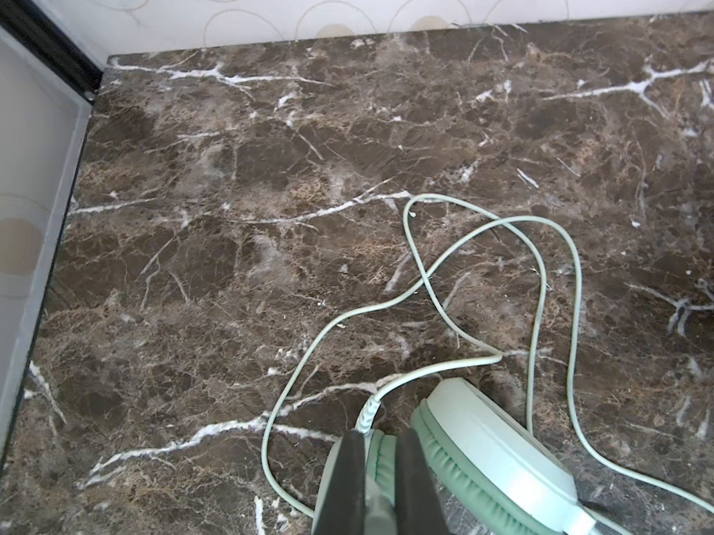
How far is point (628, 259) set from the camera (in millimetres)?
281

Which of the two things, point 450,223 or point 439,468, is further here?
point 450,223

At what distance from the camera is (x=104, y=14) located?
0.382m

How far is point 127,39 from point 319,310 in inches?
15.41

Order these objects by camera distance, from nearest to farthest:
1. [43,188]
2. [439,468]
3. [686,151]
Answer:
1. [439,468]
2. [686,151]
3. [43,188]

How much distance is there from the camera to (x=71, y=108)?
1.452 ft

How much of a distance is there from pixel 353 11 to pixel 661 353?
1.443ft

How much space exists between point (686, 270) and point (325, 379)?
33.2 cm

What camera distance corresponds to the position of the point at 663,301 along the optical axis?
26.8 centimetres

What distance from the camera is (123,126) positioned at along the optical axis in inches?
15.15

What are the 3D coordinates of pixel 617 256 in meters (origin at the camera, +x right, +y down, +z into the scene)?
(0.238, -0.009, 0.282)

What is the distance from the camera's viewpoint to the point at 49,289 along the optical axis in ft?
1.112

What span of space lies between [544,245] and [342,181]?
20.3 cm

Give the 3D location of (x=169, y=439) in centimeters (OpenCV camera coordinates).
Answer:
(-15.6, 13.6, 28.7)

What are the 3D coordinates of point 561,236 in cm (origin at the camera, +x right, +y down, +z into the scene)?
(19.1, -2.7, 29.3)

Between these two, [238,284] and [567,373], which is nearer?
[567,373]

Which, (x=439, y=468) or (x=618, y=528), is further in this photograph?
(x=618, y=528)

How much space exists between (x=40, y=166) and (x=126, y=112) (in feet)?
0.391

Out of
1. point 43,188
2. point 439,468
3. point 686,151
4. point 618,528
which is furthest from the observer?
point 43,188

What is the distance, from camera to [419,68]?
0.362 meters

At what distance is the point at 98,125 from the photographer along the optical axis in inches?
15.34

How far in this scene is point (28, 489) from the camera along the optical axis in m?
0.290

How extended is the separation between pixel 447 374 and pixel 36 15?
1.790 ft
